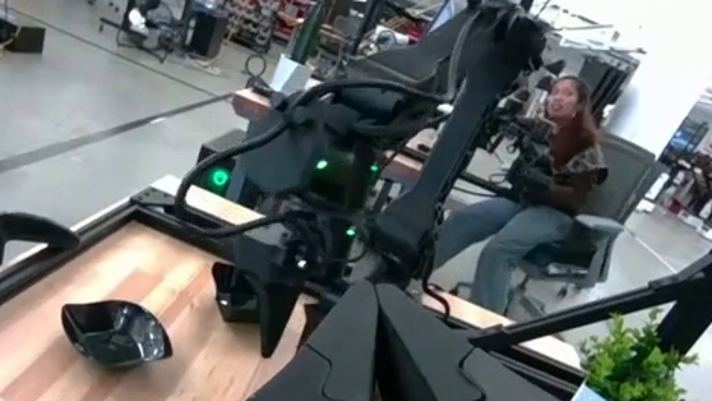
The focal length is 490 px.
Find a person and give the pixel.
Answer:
(538, 198)

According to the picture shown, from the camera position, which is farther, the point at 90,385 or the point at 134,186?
the point at 134,186

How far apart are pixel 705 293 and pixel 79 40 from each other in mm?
5464

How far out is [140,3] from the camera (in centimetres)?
527.4

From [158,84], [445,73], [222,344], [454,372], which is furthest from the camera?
[158,84]

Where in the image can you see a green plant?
(635, 360)

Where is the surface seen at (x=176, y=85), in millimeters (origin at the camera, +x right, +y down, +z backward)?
(-1719, -1096, -4689)

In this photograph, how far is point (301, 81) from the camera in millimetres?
1916

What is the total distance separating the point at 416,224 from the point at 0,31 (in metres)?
4.343

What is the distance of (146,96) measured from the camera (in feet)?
13.285

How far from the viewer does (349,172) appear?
1.265 ft

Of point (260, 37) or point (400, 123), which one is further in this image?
point (260, 37)

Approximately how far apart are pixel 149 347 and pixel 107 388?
0.050 meters

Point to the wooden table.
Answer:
(151, 274)

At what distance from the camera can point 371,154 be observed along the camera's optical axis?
40.1 centimetres

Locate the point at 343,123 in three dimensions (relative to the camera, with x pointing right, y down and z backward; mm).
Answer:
(-10, -57, -373)

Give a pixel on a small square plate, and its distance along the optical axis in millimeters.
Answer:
(234, 299), 559 millimeters

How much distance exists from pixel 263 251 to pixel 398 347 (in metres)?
0.318

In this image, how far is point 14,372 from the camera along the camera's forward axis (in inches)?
15.26

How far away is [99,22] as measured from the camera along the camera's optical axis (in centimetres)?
543.5

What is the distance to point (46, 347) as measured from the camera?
1.384 ft
